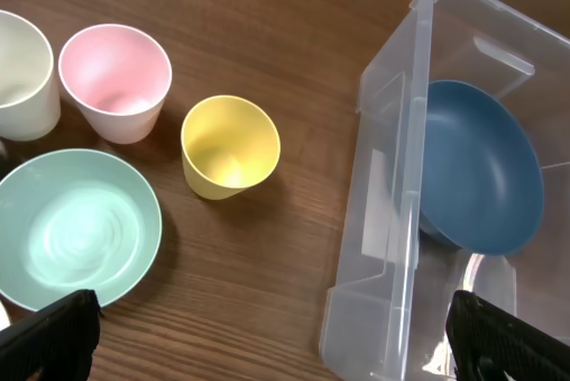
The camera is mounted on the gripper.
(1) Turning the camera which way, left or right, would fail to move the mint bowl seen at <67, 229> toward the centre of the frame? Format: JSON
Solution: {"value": "right"}
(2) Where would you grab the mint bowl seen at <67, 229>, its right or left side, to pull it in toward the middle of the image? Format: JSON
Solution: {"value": "right"}
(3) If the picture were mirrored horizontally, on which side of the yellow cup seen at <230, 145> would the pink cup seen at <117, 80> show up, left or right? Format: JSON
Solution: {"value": "right"}
